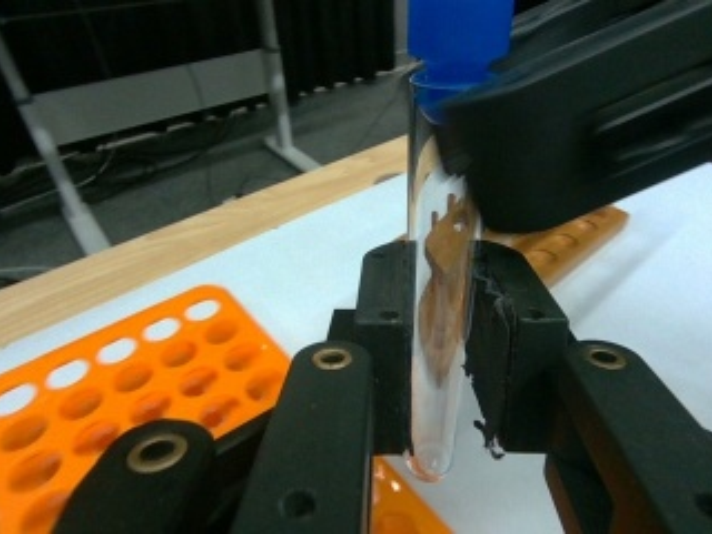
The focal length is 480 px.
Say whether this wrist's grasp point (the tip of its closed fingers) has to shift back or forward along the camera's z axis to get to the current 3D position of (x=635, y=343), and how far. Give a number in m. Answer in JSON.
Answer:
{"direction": "forward", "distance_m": 0.181}

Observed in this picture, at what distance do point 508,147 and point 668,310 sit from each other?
31.4 centimetres

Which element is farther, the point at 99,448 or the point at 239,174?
the point at 239,174

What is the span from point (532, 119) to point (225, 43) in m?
2.24

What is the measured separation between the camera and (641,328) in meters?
0.30

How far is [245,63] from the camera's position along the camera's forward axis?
1709 millimetres

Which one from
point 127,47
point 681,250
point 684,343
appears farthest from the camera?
point 127,47

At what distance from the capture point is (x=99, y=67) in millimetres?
1735

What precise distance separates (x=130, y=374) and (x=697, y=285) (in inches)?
14.54

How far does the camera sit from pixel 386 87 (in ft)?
8.37

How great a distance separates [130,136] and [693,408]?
2209 mm

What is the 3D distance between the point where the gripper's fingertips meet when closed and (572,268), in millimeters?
276

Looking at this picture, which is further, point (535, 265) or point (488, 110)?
point (535, 265)

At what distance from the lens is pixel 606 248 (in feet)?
1.21

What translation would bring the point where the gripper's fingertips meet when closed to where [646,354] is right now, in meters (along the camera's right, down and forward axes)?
(0.162, 0.047, 0.173)

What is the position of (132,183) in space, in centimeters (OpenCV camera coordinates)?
(-80.9, -30.4, 182.3)

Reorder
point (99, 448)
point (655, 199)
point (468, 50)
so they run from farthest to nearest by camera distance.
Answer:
point (655, 199) > point (99, 448) > point (468, 50)

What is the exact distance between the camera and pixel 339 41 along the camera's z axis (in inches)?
94.87

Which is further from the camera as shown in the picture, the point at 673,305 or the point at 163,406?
the point at 673,305

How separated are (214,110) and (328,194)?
74.94 inches

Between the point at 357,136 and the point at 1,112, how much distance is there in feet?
4.20

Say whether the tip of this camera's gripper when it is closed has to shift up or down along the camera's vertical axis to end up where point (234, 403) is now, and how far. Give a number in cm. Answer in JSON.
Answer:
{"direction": "down", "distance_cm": 5.3}

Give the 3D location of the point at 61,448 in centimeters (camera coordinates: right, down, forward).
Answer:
(-12.0, 7.4, 20.6)

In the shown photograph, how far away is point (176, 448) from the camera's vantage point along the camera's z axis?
0.207ft

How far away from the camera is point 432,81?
0.07 meters

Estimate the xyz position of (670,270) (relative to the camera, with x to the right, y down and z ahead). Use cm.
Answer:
(23.8, 0.3, 34.5)

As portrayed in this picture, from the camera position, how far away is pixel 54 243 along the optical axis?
155.9 centimetres
